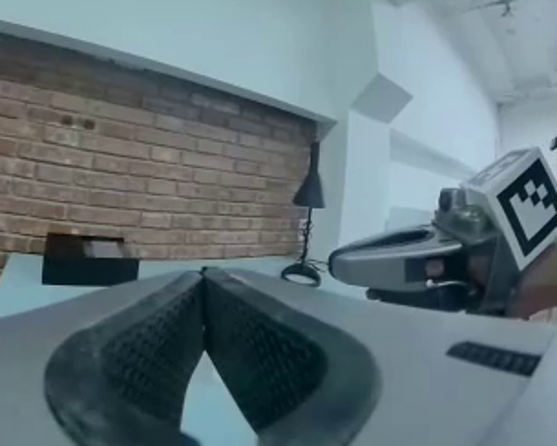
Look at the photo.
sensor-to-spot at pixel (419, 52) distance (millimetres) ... 1933
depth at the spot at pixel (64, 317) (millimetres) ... 60
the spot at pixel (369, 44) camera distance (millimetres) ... 1120
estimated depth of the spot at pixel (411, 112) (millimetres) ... 1854
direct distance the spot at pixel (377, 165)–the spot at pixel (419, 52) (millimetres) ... 1292
